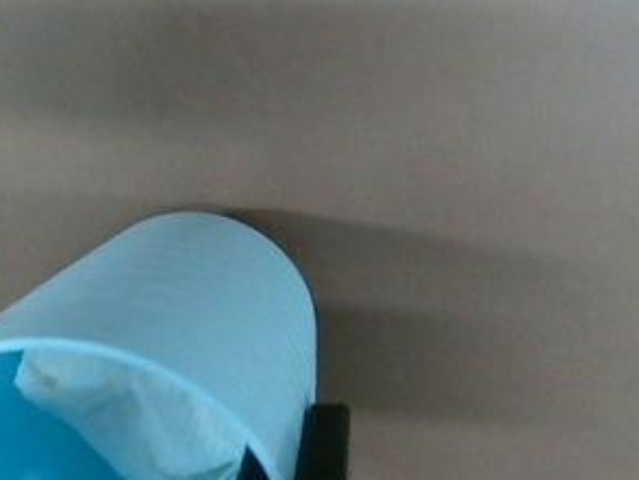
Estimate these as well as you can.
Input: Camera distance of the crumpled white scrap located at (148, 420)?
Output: 0.20 m
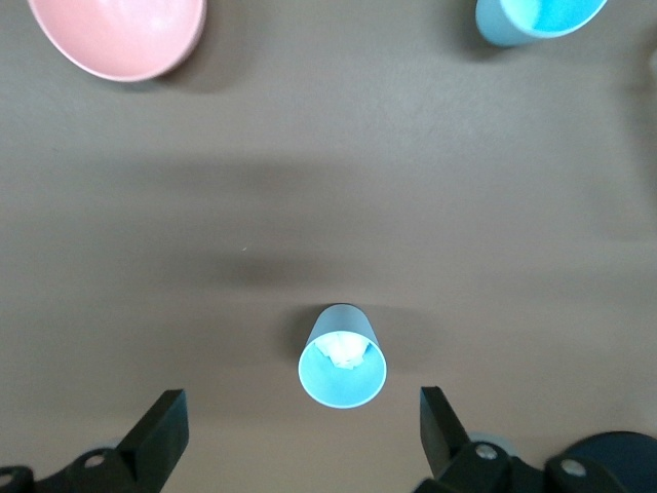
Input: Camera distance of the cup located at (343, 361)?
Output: 0.40 m
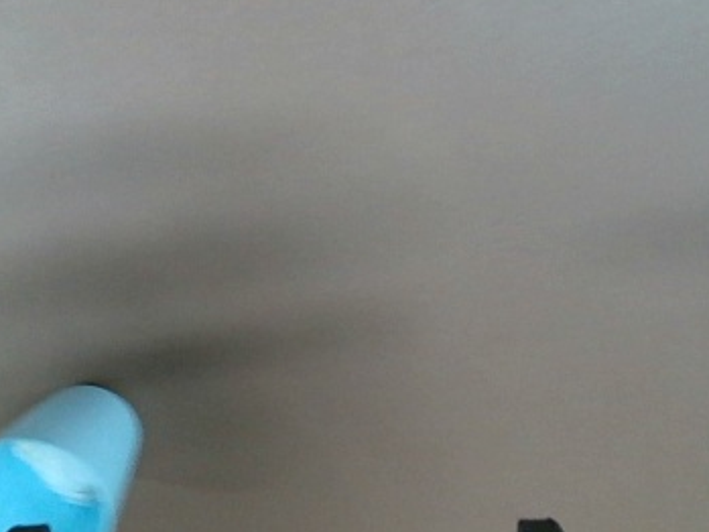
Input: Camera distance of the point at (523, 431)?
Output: 0.44 m
